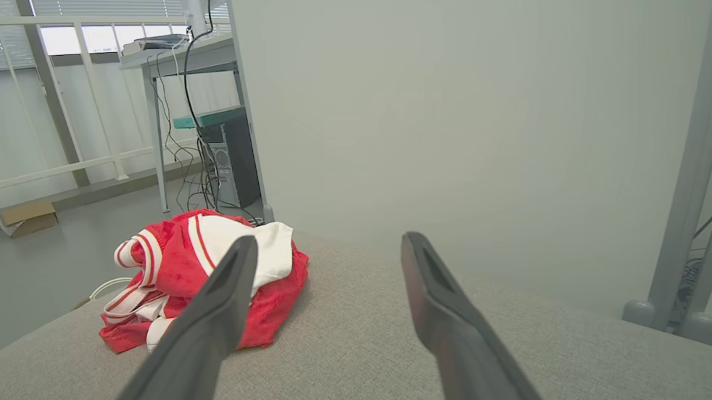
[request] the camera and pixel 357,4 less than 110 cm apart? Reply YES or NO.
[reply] YES.
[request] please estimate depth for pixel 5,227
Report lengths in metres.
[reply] About 1.671 m from the camera.
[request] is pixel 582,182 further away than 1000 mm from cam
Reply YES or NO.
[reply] NO.
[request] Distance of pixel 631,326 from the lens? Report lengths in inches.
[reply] Looks like 12.8 in.
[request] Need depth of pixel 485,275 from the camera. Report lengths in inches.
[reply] 26.8 in from the camera.
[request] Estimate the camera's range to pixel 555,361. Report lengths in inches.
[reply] Looks like 11.2 in.
